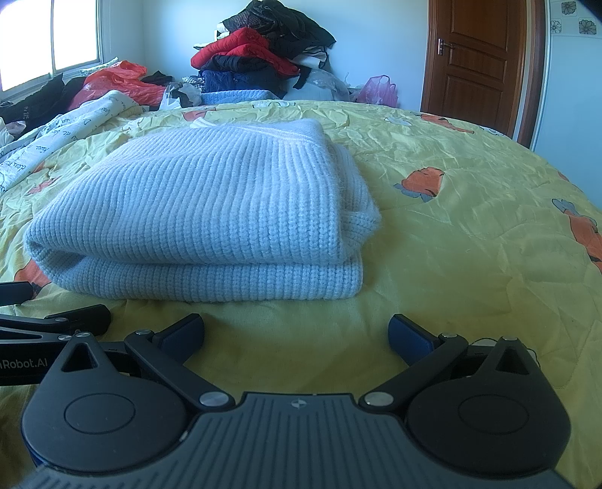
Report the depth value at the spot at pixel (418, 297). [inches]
about 5.6 in
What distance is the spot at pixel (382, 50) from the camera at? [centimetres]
about 188.3 cm
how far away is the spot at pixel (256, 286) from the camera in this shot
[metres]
about 0.135 m
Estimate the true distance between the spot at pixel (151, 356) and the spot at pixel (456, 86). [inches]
about 106.3 in
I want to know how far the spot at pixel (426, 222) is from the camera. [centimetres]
about 20.0 cm
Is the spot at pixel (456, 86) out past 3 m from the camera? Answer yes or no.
no
